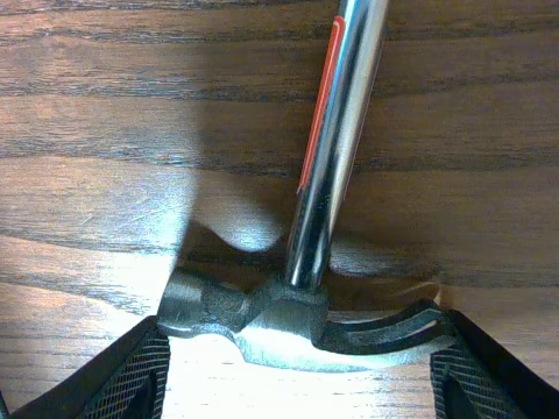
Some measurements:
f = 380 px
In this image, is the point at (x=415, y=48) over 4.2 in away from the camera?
No
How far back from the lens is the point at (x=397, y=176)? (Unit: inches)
3.3 in
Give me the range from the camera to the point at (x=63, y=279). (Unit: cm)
10.3 cm
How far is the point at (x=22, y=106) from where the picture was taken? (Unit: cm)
8.7 cm
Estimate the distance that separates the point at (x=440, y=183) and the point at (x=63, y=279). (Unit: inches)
4.0 in
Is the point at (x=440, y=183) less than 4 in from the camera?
Yes
